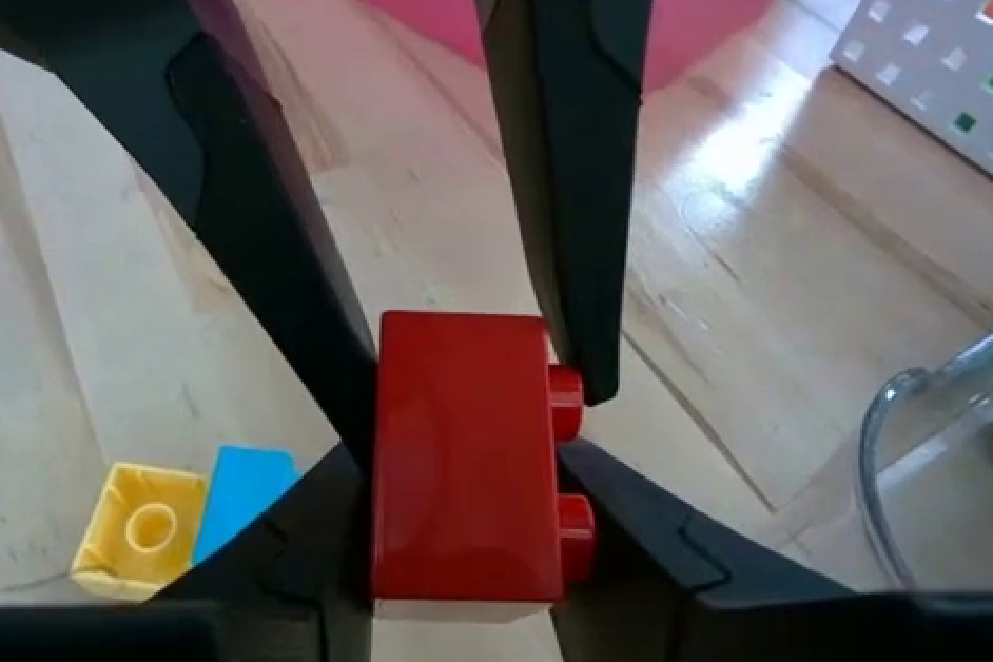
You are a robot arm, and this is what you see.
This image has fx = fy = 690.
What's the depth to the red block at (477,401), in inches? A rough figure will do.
3 inches

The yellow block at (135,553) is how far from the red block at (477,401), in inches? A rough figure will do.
5 inches

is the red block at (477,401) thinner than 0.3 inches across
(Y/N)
N

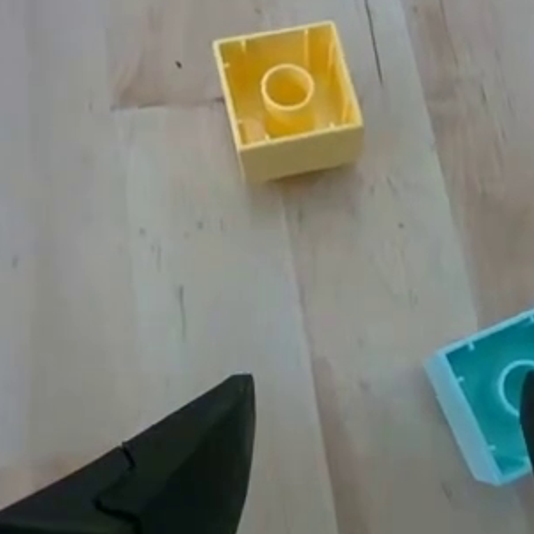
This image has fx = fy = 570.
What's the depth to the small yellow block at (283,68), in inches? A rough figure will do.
6 inches

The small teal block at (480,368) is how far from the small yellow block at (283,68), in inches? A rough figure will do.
3 inches

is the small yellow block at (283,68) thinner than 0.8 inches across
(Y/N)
N

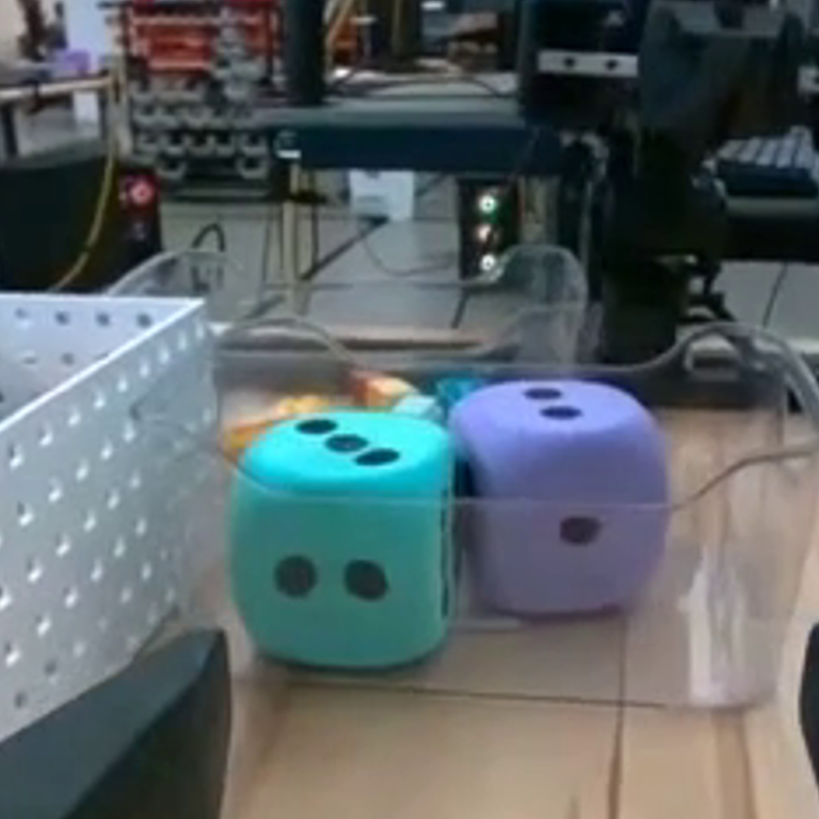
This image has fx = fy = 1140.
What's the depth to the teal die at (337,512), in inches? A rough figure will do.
16 inches

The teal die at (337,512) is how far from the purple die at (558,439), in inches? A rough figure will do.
4 inches

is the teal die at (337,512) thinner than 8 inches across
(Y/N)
Y

